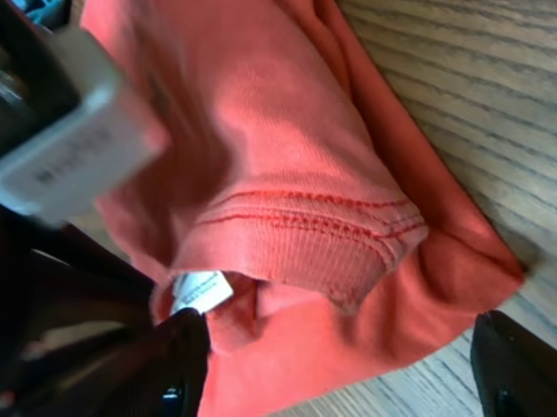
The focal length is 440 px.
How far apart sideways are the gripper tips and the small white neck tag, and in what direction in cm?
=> left 4.6
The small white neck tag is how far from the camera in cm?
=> 14.7
